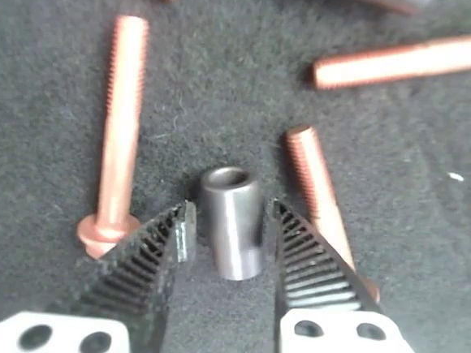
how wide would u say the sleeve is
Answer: ~19mm.
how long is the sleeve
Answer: ~39mm.
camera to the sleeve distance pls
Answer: ~120mm.
